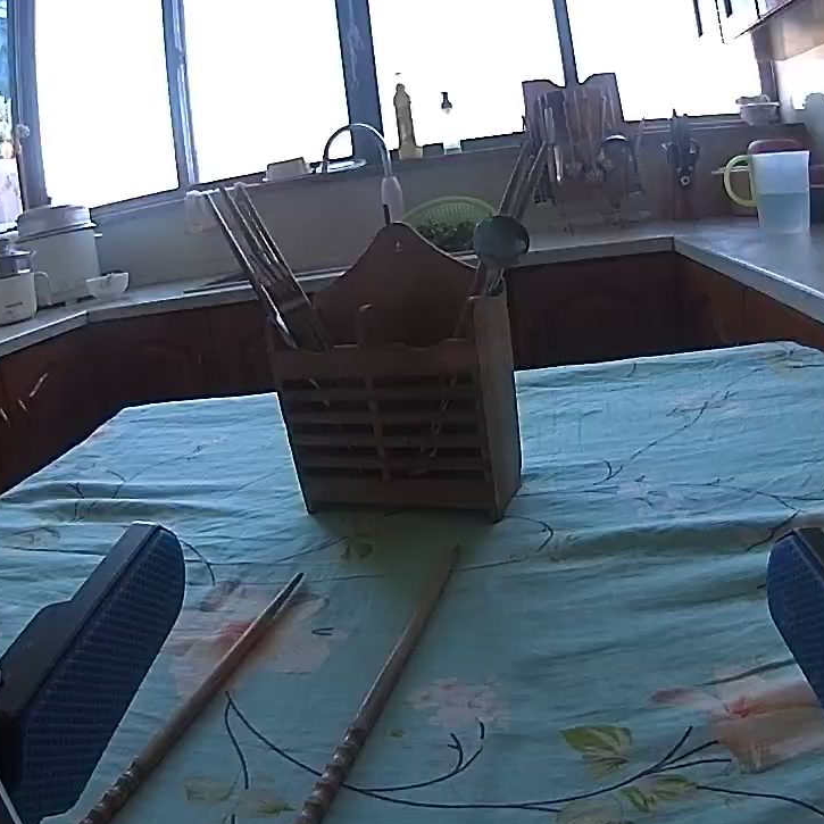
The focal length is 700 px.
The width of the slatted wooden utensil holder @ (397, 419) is 146 millimetres.
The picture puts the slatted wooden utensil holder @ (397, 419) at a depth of 401 millimetres.
